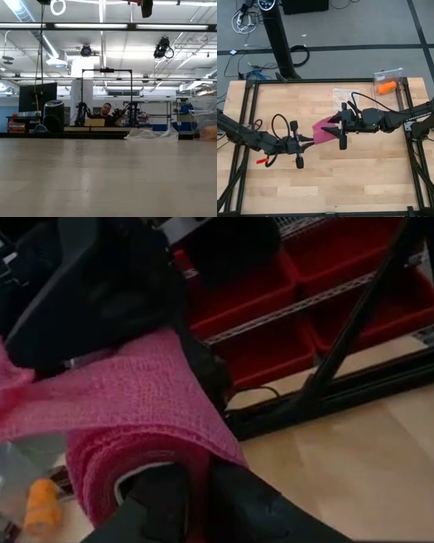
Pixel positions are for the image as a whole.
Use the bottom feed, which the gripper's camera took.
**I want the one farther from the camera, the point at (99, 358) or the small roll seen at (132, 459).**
The point at (99, 358)

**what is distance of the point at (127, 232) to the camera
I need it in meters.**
Roughly 0.156 m

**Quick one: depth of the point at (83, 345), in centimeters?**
Roughly 12.9 cm

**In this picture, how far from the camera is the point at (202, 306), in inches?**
Roughly 77.7 in

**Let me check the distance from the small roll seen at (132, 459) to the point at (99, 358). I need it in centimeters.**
Roughly 5.6 cm

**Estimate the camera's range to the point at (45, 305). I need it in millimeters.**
Roughly 120 mm

